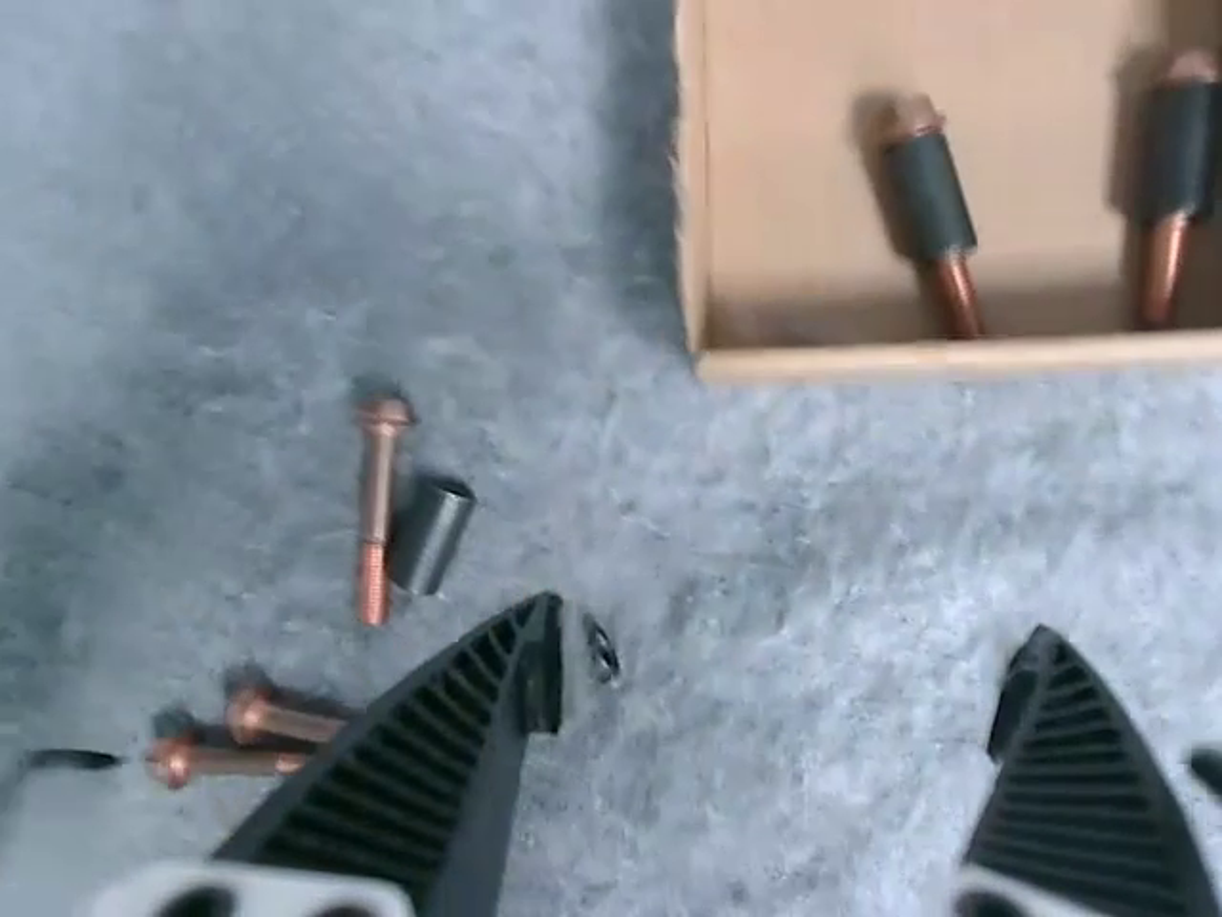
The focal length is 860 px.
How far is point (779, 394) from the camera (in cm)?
26.0
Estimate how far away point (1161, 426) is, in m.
0.24
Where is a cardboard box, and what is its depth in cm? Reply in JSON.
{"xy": [799, 291], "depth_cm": 25.8}
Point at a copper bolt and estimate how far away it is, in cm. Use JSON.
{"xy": [384, 419], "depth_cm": 26.5}
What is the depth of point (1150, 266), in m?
0.24
